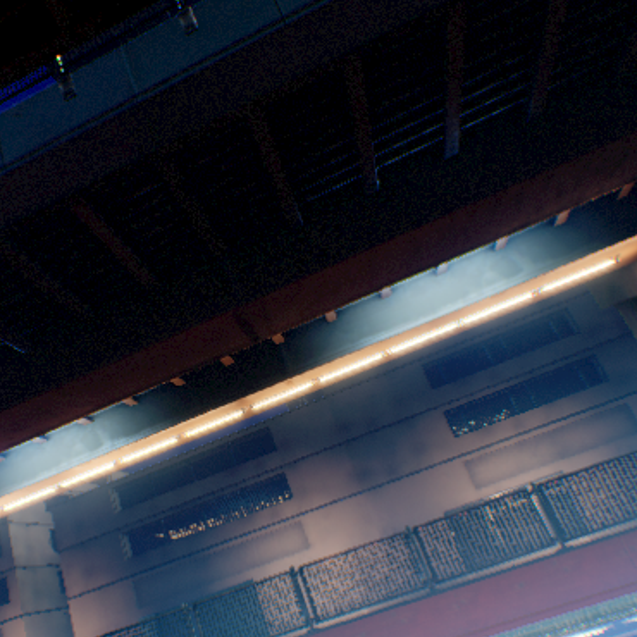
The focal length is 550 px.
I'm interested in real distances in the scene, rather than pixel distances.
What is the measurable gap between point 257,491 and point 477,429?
1329 cm

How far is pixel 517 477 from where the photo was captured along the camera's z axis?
29.8m

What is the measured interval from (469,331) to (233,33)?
1020 inches

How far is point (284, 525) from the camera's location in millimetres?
30604

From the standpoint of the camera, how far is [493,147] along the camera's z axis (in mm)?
12520

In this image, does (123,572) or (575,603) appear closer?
(575,603)

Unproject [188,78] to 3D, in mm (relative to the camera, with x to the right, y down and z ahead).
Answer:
(-2324, -4089, 10065)

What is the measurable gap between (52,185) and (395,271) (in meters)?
7.53

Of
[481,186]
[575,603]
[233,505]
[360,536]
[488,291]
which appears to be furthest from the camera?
[233,505]

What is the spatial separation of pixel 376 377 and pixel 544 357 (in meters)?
9.14

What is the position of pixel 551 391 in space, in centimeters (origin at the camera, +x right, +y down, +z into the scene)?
(1273, 431, 3205)

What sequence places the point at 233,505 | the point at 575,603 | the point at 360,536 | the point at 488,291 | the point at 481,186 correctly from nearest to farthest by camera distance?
the point at 575,603 < the point at 481,186 < the point at 488,291 < the point at 360,536 < the point at 233,505

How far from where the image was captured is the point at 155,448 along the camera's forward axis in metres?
17.9

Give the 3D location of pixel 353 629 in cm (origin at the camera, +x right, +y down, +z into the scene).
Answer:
(67, 592, 989)

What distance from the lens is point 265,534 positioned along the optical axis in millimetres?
30752

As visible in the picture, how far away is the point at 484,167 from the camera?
1238cm

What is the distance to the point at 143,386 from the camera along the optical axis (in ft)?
45.0

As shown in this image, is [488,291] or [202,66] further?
[488,291]

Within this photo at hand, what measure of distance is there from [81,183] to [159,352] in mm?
4241

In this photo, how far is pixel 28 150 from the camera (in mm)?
10128

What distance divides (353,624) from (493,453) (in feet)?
74.2

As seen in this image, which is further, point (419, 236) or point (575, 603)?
point (419, 236)

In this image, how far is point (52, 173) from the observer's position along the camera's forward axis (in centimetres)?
986
